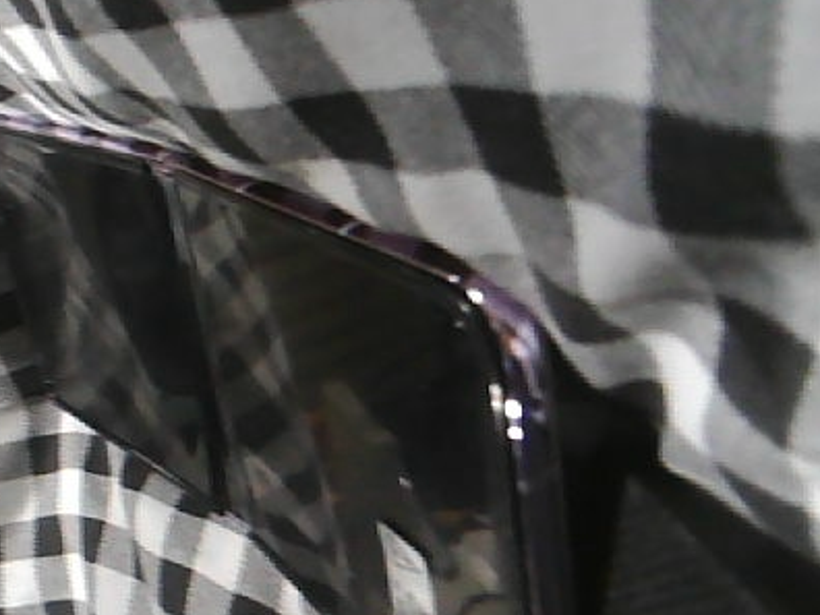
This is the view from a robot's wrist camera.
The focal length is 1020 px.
Centering the tool tip on the phone seen at 286,406 calls for a sideways translation of 0.3 centimetres to the right.
The photo places the phone seen at 286,406 at a depth of 15.8 centimetres.
